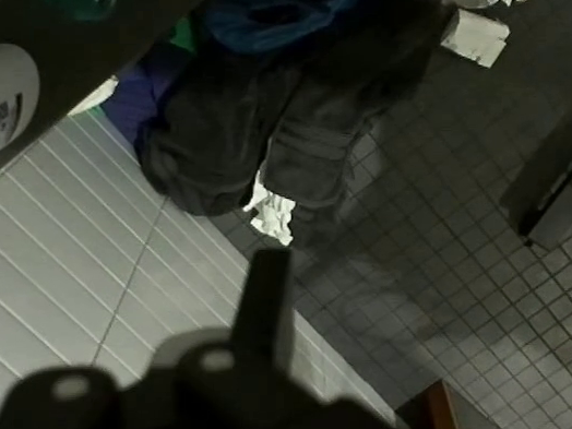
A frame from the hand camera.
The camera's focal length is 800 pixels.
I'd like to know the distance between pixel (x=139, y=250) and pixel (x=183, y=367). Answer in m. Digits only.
1.25
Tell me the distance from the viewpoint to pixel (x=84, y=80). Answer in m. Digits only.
0.56
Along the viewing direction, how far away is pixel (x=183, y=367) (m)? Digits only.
0.11
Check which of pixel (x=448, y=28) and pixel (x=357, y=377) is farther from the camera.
pixel (x=357, y=377)
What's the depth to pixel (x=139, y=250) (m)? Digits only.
1.35
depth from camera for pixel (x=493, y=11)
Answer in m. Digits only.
1.52
